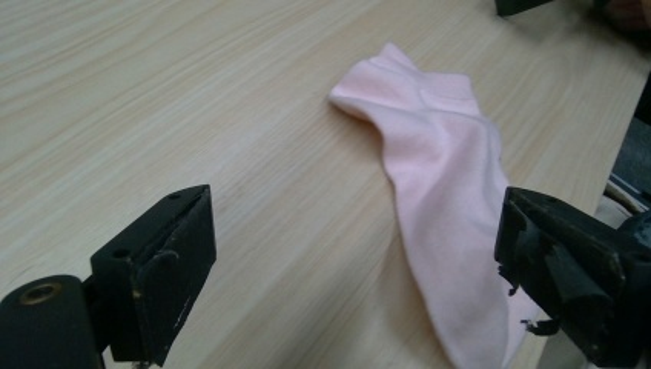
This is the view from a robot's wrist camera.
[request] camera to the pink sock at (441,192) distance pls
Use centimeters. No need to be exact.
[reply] 16 cm
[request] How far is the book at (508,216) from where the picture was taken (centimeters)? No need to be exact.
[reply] No book in this image
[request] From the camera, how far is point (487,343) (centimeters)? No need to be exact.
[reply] 14 cm
